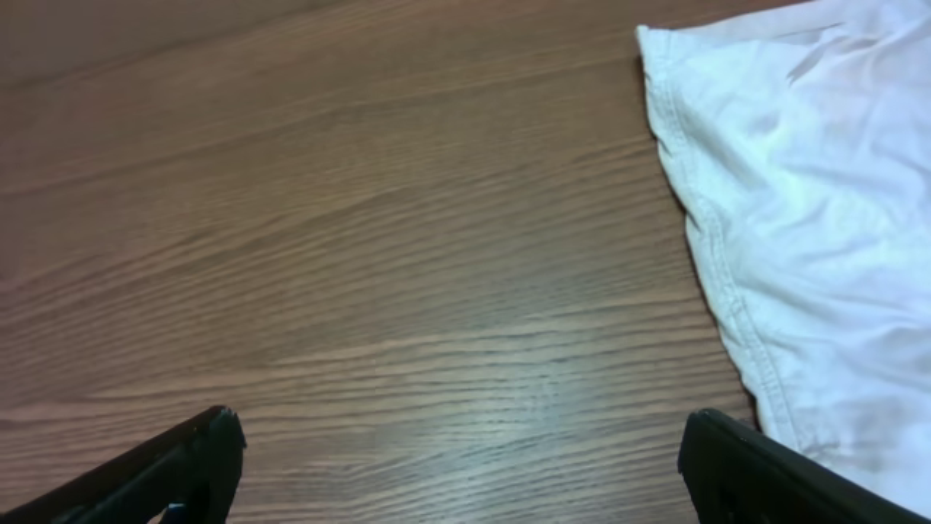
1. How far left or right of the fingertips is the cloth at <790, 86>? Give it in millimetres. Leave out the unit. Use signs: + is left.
-234
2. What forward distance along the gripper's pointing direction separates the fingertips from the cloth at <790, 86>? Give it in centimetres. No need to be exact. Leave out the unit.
29
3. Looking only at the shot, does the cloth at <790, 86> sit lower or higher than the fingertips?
higher
